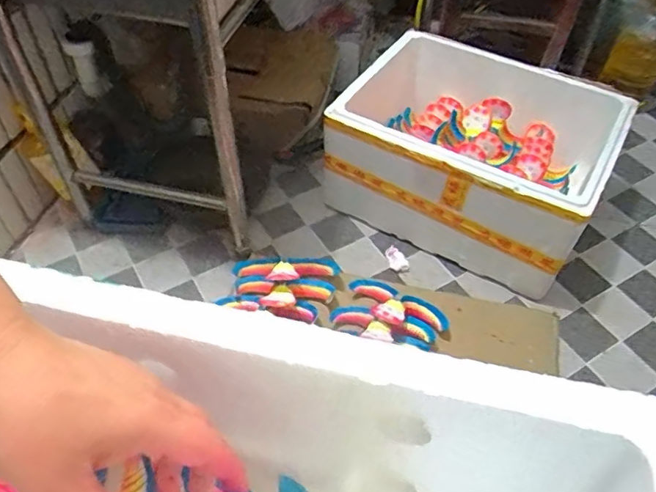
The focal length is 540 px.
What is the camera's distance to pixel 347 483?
396mm

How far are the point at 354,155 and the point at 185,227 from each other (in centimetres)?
45.8

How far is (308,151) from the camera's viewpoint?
1512mm

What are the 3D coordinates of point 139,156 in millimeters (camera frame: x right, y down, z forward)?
(-521, -247, 1489)

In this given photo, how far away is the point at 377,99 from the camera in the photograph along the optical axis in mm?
1609

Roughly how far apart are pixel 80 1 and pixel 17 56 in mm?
177

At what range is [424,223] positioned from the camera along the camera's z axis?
1291 mm

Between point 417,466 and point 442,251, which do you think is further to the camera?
point 442,251

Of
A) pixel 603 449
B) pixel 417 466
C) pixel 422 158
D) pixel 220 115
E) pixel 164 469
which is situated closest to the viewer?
pixel 603 449

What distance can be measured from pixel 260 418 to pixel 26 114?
3.957 feet

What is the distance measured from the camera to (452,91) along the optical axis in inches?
58.36

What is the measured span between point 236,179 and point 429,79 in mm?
661

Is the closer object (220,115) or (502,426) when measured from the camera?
(502,426)

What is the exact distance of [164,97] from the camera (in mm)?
1529

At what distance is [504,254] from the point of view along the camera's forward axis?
3.940 ft

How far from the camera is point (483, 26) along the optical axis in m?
1.75

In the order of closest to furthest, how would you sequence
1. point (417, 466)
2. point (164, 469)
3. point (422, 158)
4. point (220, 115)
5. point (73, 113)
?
point (164, 469), point (417, 466), point (220, 115), point (422, 158), point (73, 113)

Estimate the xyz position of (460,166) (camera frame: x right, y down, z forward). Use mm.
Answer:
(277, -167, 1124)

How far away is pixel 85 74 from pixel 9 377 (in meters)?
1.42

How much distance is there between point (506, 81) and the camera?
4.701 ft

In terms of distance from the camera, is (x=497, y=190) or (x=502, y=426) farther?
(x=497, y=190)

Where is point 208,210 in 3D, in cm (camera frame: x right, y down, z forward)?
(-28.8, -8.5, 130.4)

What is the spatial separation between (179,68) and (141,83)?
119mm
